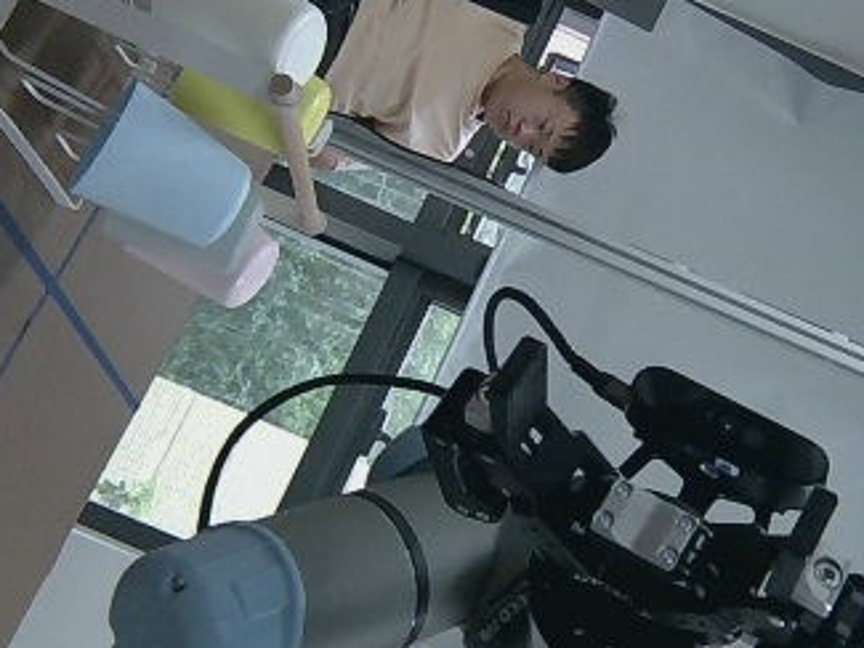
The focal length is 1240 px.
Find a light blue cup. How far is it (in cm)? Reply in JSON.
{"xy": [155, 171], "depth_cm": 69.5}
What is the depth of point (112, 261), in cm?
105.9
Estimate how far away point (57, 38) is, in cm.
78.3
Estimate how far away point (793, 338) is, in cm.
145.2
